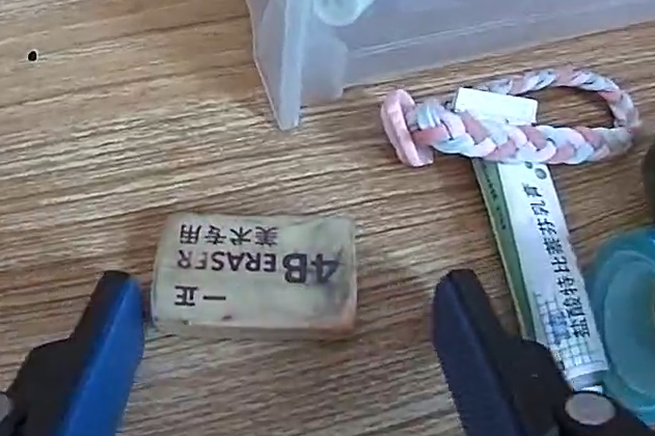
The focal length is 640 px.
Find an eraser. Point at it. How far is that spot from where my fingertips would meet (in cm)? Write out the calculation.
Where the fingertips would meet: pixel (290, 291), depth: about 13.1 cm
Eraser: pixel (253, 275), depth: about 12.1 cm
Forward = object depth - fingertip depth = 12.1 - 13.1 = -1.0 cm
Right of the fingertips: about -0.7 cm
Down from the fingertips: about -0.6 cm
Distance = sqrt(forward^2 + right^2 + down^2) = sqrt((-1.0)^2 + (-0.7)^2 + (-0.6)^2) = 1.4 cm
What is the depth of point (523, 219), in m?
0.127
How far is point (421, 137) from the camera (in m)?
0.132
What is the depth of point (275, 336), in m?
0.120
